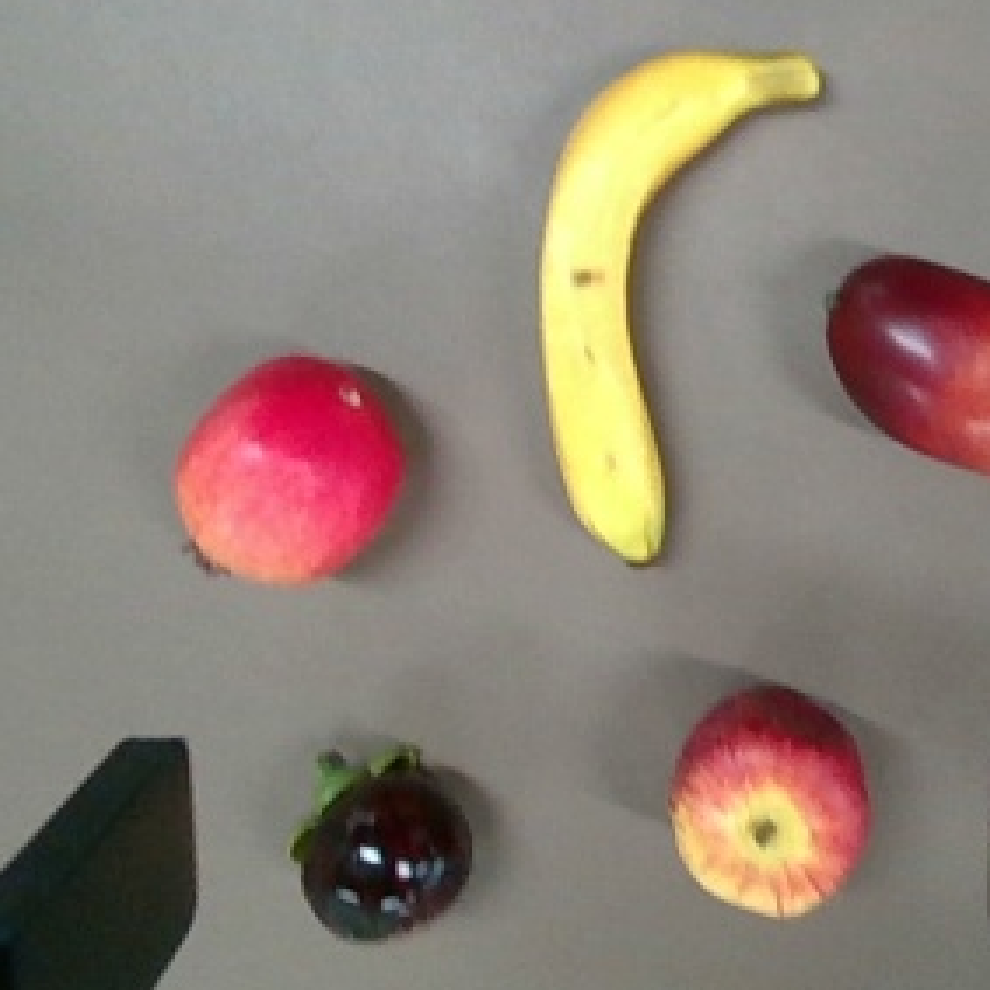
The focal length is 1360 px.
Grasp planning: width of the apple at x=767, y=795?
Roughly 68 mm.
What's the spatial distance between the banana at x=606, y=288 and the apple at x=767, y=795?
Roughly 179 mm.
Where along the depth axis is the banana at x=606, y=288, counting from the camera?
Roughly 476 mm.
